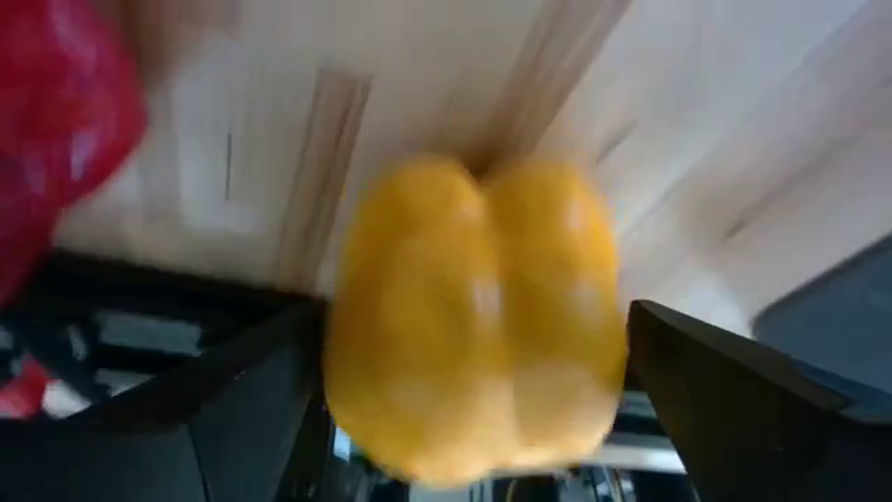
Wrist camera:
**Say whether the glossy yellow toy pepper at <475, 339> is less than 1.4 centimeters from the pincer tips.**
No.

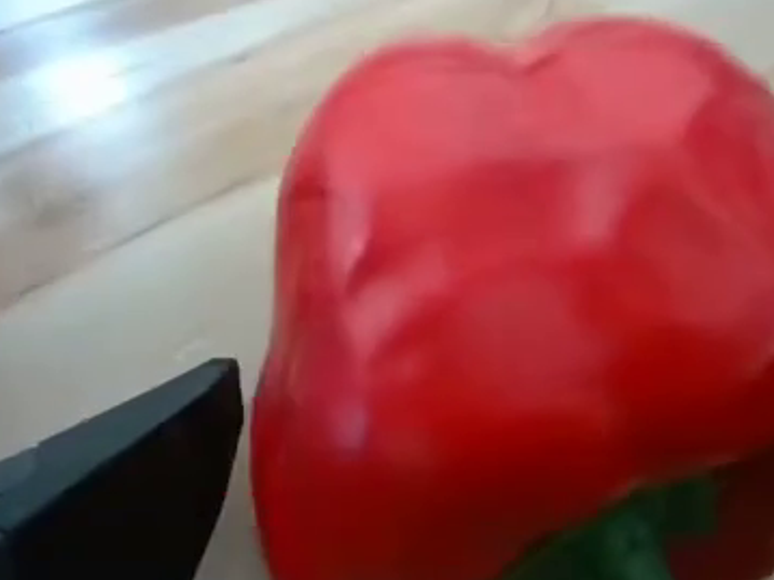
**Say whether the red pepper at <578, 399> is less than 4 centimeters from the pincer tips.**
No.

